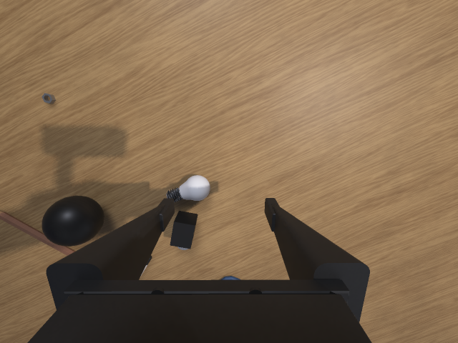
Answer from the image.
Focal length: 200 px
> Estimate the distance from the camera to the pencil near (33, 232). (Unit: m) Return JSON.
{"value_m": 0.256}
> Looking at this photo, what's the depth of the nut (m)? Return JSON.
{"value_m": 0.218}
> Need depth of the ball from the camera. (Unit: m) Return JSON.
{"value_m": 0.207}
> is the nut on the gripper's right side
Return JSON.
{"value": false}
